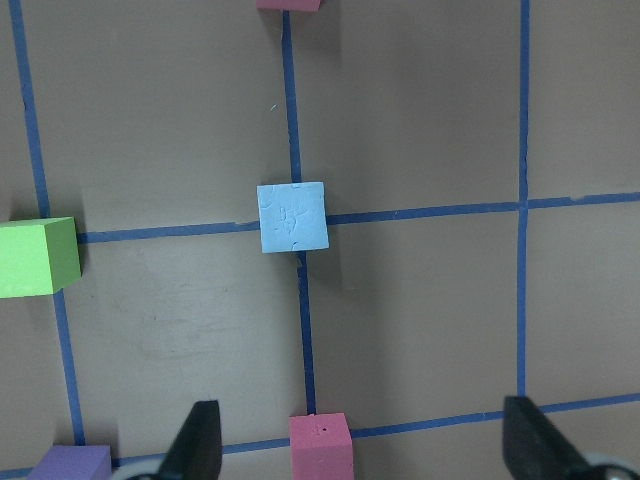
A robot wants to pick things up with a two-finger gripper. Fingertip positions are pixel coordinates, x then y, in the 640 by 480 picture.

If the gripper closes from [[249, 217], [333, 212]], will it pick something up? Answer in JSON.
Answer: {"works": true}

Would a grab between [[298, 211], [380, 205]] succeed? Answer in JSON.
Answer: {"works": false, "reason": "finger_hits_object"}

